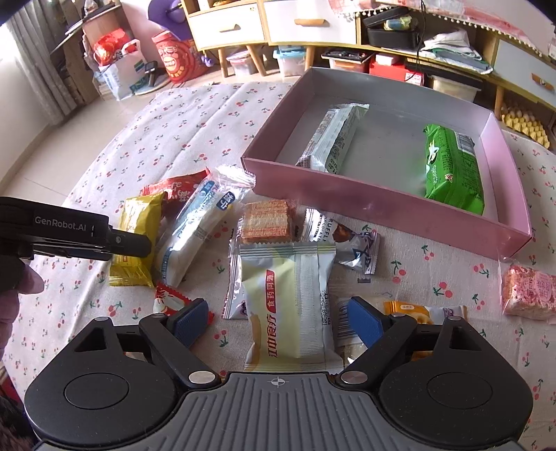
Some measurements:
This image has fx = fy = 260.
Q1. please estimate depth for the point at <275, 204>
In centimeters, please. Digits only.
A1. 19.8

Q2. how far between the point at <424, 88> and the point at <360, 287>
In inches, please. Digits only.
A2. 10.0

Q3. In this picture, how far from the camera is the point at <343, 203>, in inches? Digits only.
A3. 7.7

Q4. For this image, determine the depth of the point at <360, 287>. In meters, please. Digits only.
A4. 0.170

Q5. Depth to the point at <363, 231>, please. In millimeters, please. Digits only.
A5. 200

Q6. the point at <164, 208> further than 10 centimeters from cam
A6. Yep.

